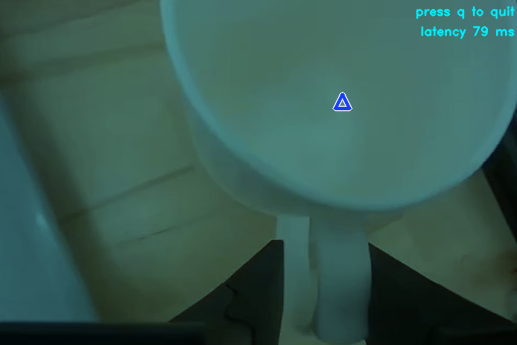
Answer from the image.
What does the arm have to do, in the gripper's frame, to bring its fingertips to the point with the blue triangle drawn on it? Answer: right by 12mm / up by 42mm / forward by 46mm
